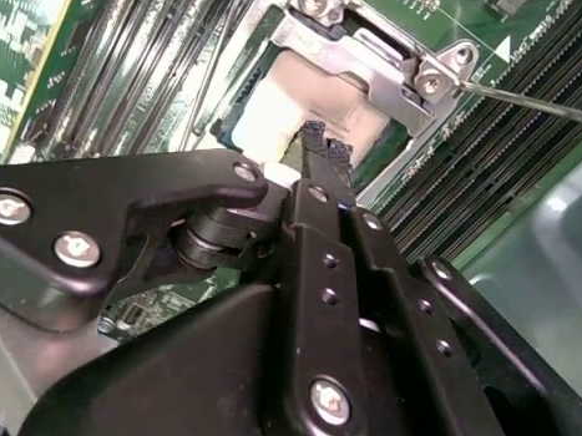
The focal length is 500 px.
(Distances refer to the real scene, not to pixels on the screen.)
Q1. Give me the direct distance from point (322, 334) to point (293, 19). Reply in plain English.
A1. They're about 0.101m apart.

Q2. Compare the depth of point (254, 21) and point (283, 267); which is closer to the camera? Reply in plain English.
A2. The nearer one is point (283, 267).

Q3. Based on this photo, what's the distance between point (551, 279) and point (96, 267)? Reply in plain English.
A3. It's about 0.157m.

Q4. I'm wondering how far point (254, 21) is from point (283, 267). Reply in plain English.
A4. I'd say 0.092m.

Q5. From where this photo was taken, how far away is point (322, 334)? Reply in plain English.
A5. Its depth is about 0.074m.

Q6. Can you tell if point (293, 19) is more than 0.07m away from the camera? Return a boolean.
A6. True

